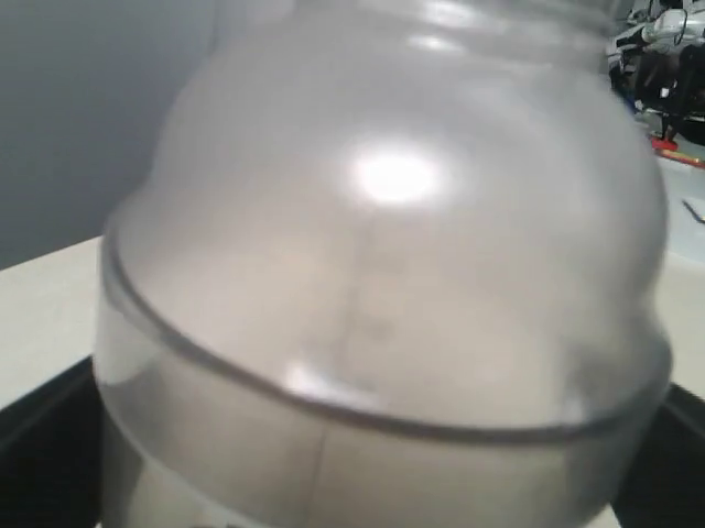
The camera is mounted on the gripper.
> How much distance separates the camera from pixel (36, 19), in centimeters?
Approximately 63.3 cm.
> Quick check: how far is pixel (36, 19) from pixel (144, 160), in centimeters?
Straight line: 28.7 cm.
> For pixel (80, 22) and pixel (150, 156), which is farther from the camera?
Pixel (150, 156) is the more distant one.
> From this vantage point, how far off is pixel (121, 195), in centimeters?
Somewhere near 86.8 cm.
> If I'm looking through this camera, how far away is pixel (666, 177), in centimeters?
It's 109.3 cm away.
